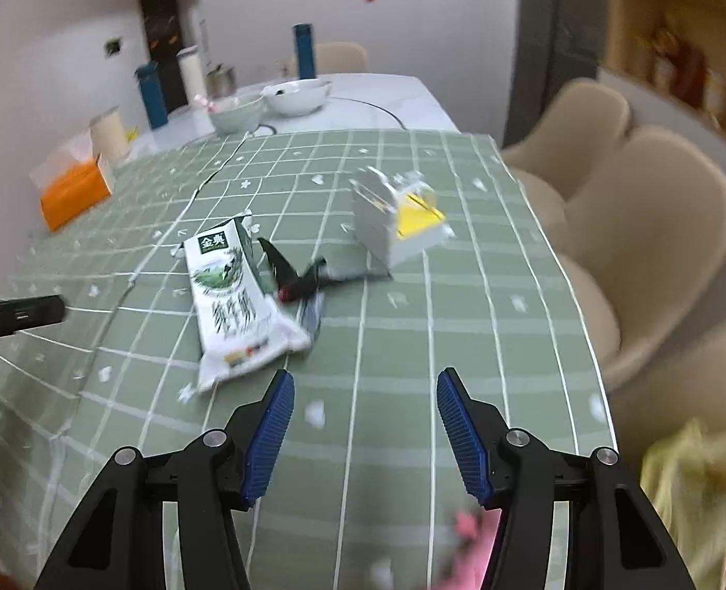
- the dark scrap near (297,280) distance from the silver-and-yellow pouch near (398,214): 9.0 cm
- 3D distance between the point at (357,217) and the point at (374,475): 20.5 cm
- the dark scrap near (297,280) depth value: 23.9 cm
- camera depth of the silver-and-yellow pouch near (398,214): 23.0 cm
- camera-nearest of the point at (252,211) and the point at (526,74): the point at (252,211)
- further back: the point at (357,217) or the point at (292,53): the point at (292,53)
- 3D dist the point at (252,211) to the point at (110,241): 22.5 cm
